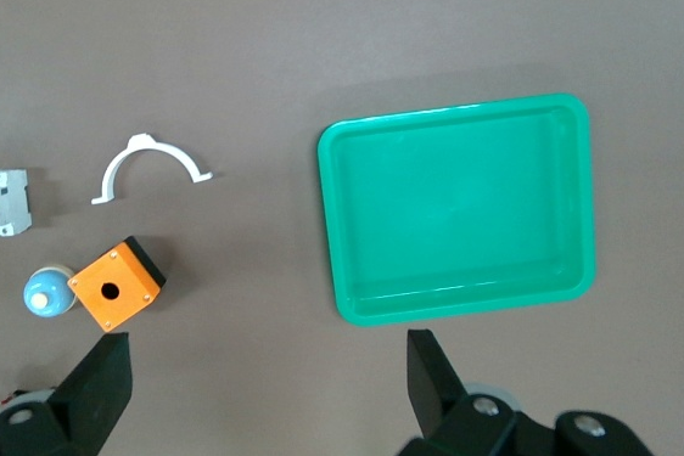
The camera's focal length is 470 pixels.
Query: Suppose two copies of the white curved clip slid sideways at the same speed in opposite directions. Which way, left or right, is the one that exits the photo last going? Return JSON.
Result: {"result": "right"}
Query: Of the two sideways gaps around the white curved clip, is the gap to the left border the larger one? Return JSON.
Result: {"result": "no"}
